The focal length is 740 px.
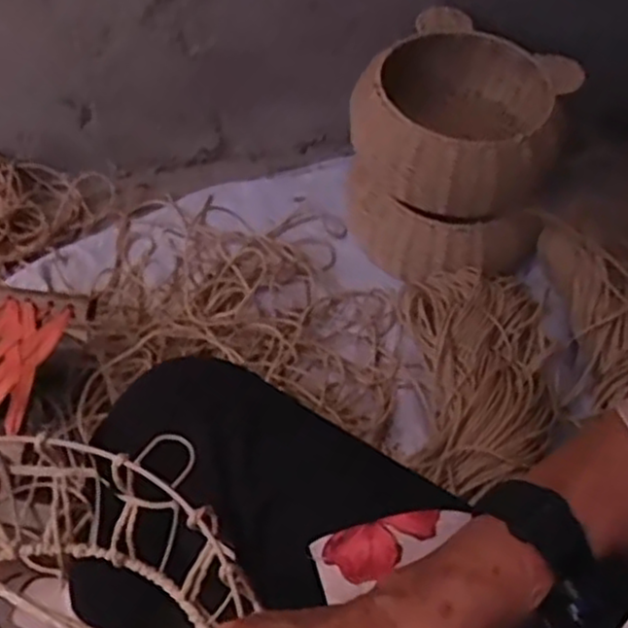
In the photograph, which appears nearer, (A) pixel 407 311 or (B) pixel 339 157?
(A) pixel 407 311

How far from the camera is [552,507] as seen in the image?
0.33 metres

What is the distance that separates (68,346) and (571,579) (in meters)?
0.86

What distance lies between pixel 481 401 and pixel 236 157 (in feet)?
2.25

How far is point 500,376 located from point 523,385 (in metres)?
0.03

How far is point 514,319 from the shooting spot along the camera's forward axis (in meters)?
1.09

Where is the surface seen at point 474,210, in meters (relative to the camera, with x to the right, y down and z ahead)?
(0.246, -0.158, 1.130)

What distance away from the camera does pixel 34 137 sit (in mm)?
1256

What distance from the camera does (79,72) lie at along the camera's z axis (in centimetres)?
118.5

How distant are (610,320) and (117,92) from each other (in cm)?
84.5

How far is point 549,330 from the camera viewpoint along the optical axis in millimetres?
1101

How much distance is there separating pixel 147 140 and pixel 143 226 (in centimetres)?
17.8

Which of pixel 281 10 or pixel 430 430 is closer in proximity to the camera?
pixel 430 430

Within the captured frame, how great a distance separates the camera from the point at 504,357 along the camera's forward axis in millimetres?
1031

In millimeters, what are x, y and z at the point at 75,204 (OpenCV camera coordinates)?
(-402, -184, 1277)

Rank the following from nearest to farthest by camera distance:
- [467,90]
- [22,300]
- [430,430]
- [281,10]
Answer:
[22,300]
[430,430]
[281,10]
[467,90]

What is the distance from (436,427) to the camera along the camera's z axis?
1034 mm

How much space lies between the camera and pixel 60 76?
118.3cm

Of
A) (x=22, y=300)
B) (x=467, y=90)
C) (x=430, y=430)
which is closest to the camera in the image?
(x=22, y=300)

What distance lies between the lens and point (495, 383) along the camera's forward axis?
986 millimetres

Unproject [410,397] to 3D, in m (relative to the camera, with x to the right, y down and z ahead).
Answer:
(0.138, 0.118, 1.051)

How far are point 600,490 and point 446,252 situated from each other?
836 mm

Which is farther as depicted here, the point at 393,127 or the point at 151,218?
the point at 151,218
